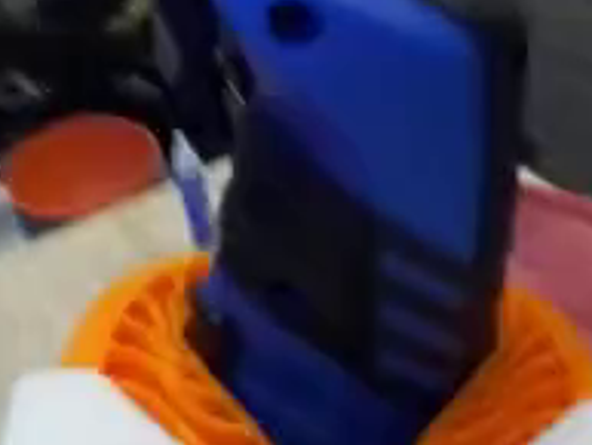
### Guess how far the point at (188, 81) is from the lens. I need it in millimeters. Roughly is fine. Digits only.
2382

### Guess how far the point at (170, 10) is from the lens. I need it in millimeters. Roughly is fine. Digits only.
2357

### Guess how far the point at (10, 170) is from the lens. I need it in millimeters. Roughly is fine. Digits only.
1055

